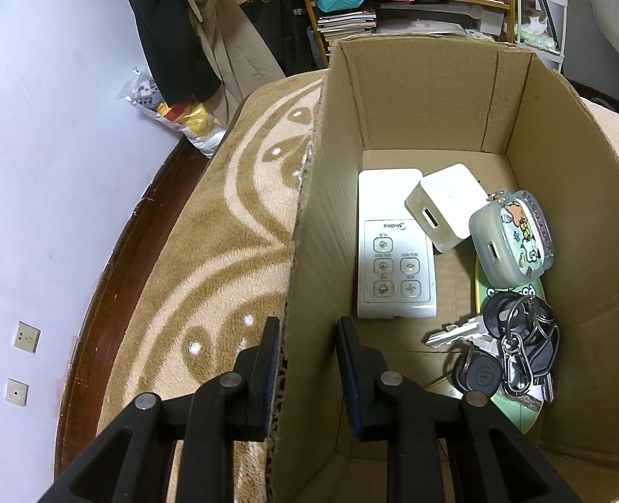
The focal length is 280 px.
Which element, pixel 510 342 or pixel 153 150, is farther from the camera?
pixel 153 150

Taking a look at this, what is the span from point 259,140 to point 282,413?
0.317 meters

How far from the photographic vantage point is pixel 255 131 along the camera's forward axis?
1.110ft

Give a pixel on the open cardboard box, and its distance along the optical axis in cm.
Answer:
(427,91), 16.6 cm

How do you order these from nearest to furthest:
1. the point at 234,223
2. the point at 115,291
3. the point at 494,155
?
1. the point at 494,155
2. the point at 234,223
3. the point at 115,291

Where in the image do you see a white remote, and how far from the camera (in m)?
[395,247], 0.171 m

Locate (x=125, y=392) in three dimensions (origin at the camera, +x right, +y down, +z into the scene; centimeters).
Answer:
(-17.5, 13.4, 20.2)

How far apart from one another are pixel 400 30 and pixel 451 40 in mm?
845

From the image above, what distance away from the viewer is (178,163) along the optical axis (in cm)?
105.4

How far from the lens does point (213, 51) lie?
70.1cm

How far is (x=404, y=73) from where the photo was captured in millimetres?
157

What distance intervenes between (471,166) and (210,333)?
254 millimetres

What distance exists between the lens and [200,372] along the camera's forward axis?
0.196m

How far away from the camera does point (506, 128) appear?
6.77 inches

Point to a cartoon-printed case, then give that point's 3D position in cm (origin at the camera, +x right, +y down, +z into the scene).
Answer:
(514, 237), at (10.9, -0.7, 12.1)

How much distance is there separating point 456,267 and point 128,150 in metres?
1.068

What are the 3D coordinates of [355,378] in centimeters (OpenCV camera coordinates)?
(1.4, 3.9, 7.9)

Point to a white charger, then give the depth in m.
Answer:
(447, 210), 0.148 m

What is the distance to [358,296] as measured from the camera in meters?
0.166

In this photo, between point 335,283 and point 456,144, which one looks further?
point 456,144

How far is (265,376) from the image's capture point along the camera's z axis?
0.260 ft
